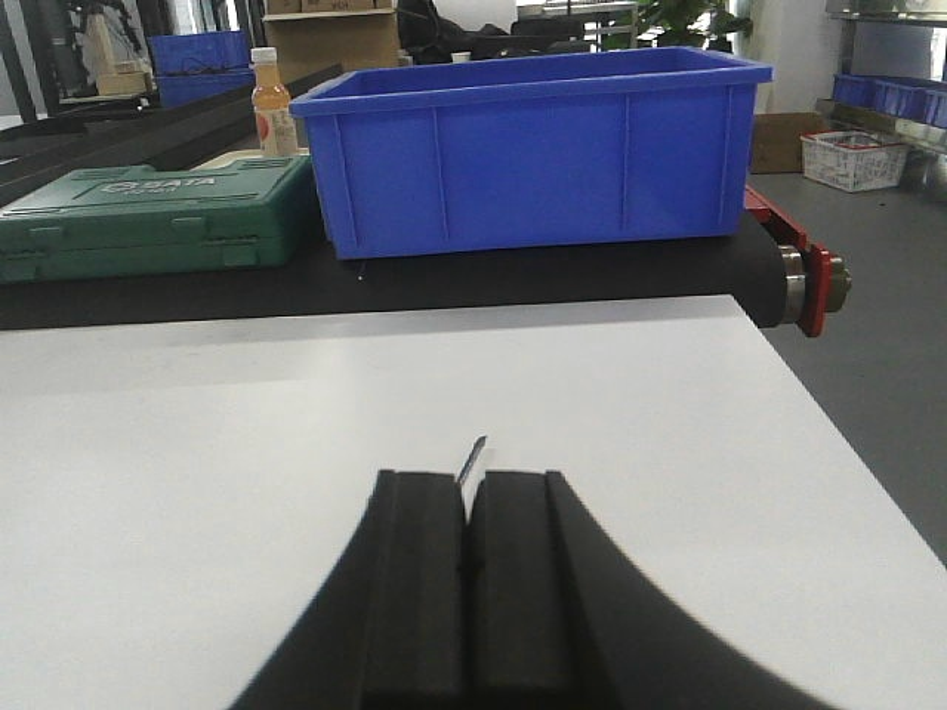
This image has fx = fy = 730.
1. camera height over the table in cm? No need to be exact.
29 cm
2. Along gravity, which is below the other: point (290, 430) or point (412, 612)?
point (290, 430)
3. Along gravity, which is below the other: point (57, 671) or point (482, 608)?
point (57, 671)
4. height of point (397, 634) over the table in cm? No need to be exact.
23 cm
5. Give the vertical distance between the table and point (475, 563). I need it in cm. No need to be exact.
23 cm
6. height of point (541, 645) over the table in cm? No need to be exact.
23 cm
